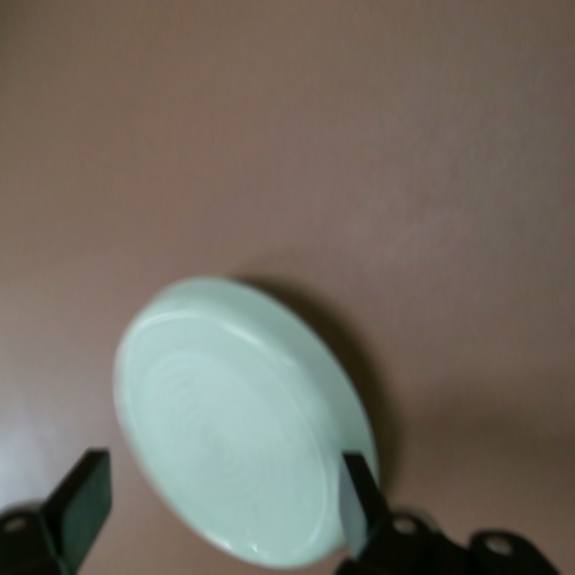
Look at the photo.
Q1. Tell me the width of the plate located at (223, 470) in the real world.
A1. 173 millimeters

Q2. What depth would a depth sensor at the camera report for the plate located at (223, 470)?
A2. 283 millimeters

